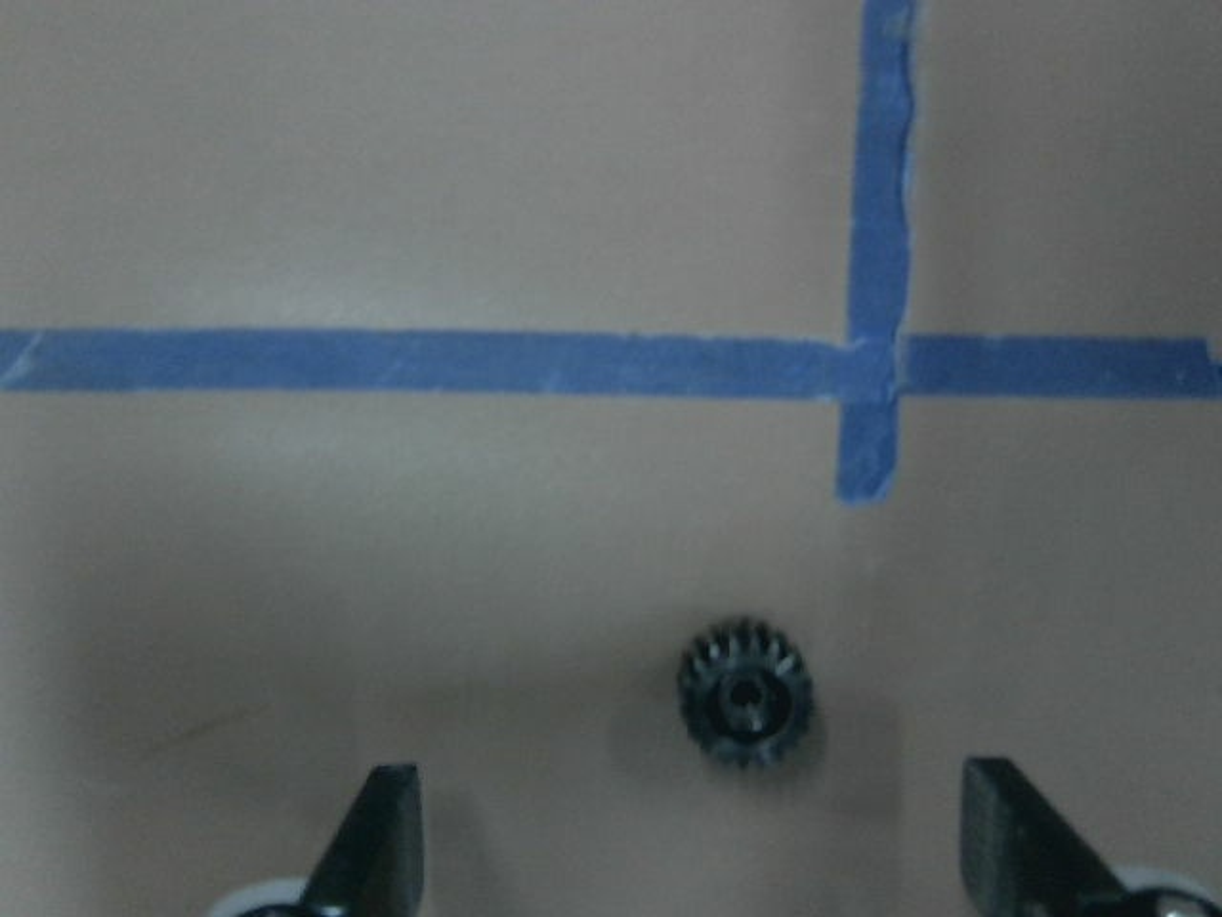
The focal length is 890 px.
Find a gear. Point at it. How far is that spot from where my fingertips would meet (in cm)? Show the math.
Where the fingertips would meet: pixel (684, 779), depth ≈ 16.0 cm
Gear: pixel (745, 682), depth ≈ 14.7 cm
Forward = object depth − fingertip depth = 14.7 − 16.0 = -1.3 cm
Right of the fingertips ≈ 0.9 cm
Down from the fingertips ≈ -2.1 cm
Straight-line distance = √(forward² + right² + down²) = √((-1.3)² + 0.9² + (-2.1)²) = 2.6 cm
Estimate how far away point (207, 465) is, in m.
0.15
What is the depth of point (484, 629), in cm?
15.2
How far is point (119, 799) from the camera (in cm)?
15.6
